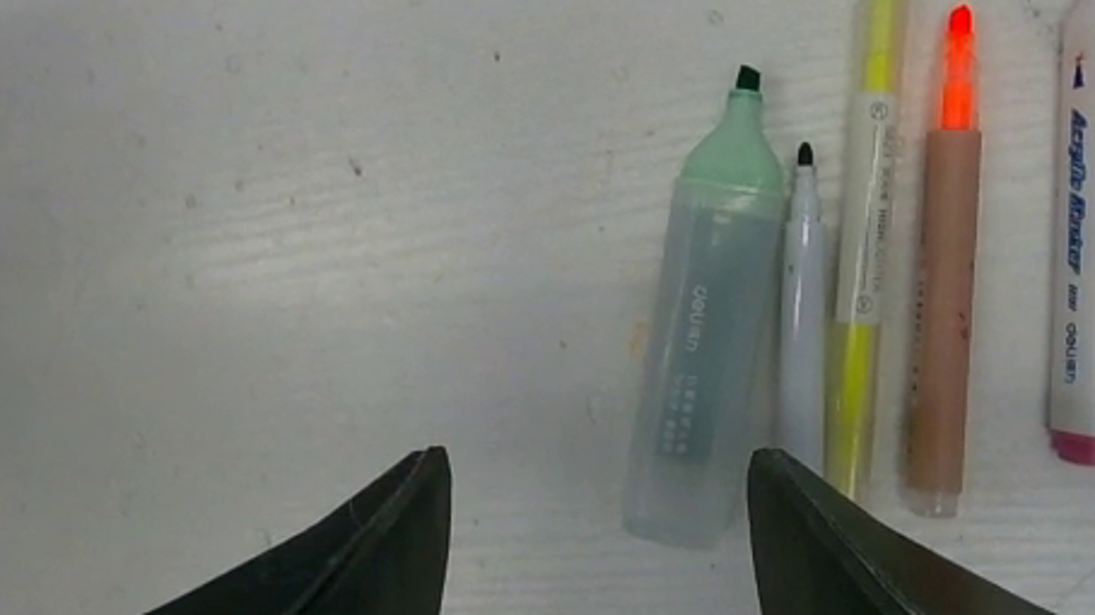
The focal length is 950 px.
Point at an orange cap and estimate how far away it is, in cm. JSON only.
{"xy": [958, 97], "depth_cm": 19.3}
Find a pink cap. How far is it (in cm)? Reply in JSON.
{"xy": [1081, 449], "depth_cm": 19.2}
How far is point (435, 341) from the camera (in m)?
0.22
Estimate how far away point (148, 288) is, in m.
0.23
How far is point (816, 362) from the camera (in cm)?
20.6
